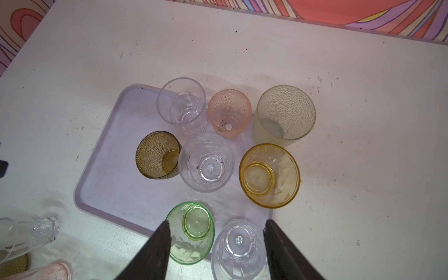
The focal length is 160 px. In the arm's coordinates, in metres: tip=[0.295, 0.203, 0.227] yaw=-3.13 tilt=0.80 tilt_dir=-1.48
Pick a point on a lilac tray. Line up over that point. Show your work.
Lilac tray: at (115, 194)
Spot straight below the gripper: (222, 207)
Error right in the image ≈ -0.211 m
Error up in the image ≈ 0.023 m
Image right, in the arm's axes = (cos(yaw), sin(yaw)) = (cos(-3.13), sin(-3.13)) = (-1.000, -0.012)
Image up, in the arm's axes = (-sin(yaw), cos(yaw)) = (0.012, -1.000)
Move = error right × image right + error up × image up = -0.211 × (-1.000, -0.012) + 0.023 × (0.012, -1.000) = (0.211, -0.020) m
Goal = tip + move = (0.295, 0.203) + (0.211, -0.020) = (0.506, 0.183) m
Distance to move = √(0.211² + (-0.020)²) = 0.212 m
Lined up before moving (within 0.02 m)? 0.212 ≥ 0.02, so no
